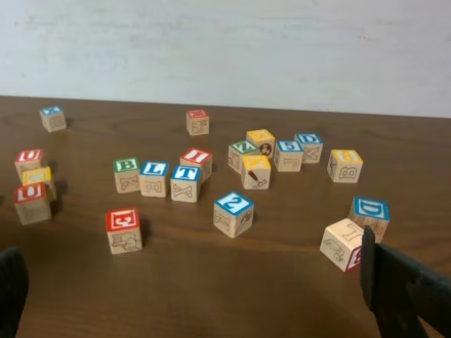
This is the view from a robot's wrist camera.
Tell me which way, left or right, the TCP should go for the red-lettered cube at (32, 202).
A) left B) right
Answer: A) left
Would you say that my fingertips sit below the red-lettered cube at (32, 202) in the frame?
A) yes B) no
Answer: A) yes
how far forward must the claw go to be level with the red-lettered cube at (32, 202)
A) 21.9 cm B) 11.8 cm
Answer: A) 21.9 cm
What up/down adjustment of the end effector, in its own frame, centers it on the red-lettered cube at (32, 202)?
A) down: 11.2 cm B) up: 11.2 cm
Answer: A) down: 11.2 cm
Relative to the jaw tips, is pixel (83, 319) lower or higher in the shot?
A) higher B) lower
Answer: B) lower
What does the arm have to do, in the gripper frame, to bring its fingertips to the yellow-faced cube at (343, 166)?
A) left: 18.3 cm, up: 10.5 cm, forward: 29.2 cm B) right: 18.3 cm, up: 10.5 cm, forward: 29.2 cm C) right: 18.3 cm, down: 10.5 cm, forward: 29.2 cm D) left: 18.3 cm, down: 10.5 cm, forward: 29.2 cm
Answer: C) right: 18.3 cm, down: 10.5 cm, forward: 29.2 cm
